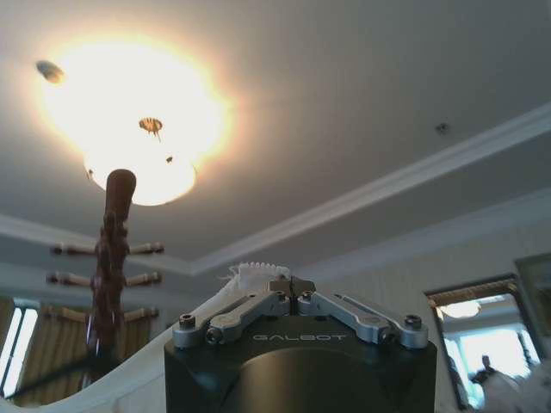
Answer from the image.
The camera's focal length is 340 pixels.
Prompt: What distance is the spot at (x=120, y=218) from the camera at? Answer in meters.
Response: 0.959 m

